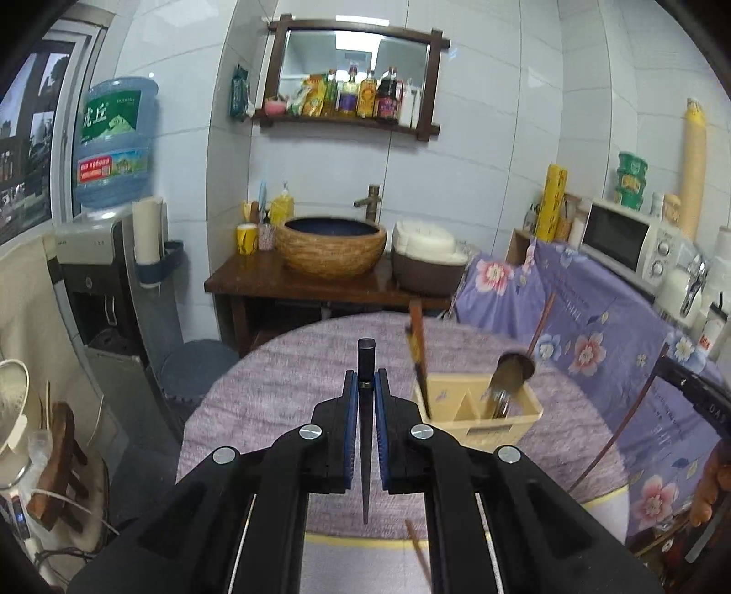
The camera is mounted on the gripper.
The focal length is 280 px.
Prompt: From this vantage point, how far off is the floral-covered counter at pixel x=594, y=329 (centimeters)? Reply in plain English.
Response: 69.9 cm, roughly.

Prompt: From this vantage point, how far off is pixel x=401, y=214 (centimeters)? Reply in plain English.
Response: 118.7 cm, roughly.

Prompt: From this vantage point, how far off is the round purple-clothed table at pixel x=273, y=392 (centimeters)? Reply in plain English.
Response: 43.5 cm, roughly.

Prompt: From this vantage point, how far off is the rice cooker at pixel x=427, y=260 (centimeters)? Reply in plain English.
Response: 76.9 cm, roughly.

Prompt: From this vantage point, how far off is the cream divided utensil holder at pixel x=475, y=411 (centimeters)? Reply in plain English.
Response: 29.7 cm, roughly.

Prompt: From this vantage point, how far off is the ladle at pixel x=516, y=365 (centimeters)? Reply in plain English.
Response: 27.6 cm, roughly.

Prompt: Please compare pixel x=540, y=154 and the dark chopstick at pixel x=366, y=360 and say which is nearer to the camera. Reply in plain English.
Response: The dark chopstick at pixel x=366, y=360 is nearer.

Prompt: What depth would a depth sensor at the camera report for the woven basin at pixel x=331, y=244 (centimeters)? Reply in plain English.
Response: It's 78.7 cm away.

